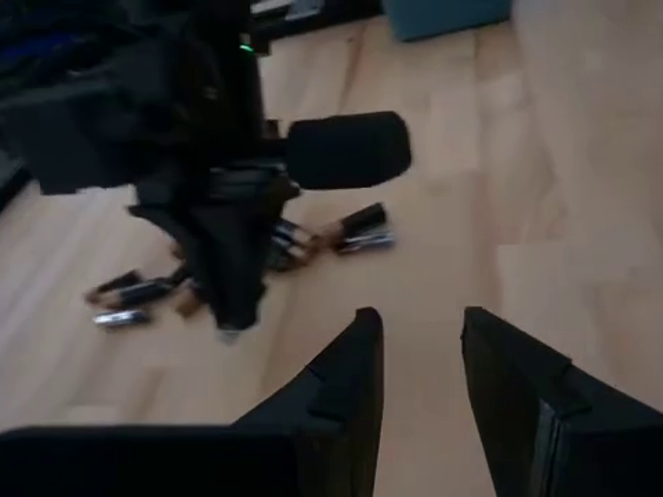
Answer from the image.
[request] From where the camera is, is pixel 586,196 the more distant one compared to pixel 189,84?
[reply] yes
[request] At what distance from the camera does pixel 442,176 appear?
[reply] around 0.335 m
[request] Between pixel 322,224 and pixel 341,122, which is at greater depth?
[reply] pixel 322,224
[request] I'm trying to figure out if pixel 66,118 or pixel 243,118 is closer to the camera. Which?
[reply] pixel 66,118
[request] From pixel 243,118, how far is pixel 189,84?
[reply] around 0.036 m
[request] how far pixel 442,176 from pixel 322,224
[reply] around 0.099 m
